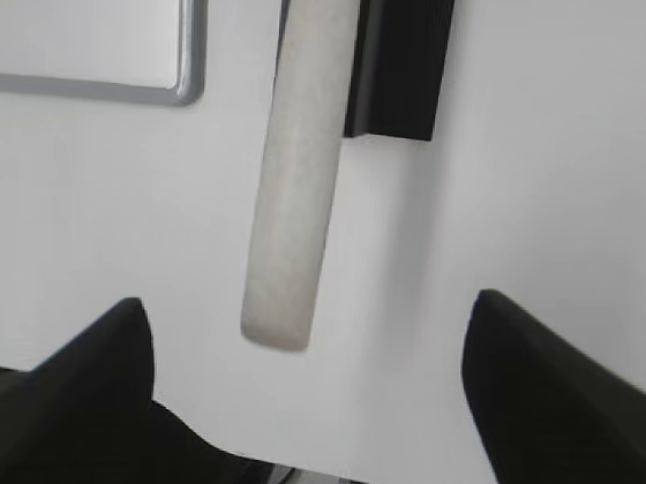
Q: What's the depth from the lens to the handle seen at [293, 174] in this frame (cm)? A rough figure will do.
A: I'd say 13 centimeters.
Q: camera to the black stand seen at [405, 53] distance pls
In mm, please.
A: About 253 millimeters.
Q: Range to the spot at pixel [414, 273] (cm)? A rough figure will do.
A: The spot at pixel [414, 273] sits about 28 centimeters away.
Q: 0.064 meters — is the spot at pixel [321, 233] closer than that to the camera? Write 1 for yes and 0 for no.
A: 0
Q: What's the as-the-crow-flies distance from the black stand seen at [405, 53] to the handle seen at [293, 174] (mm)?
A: Approximately 144 millimeters.
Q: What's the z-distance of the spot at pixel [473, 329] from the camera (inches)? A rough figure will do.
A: Depth: 5 inches.
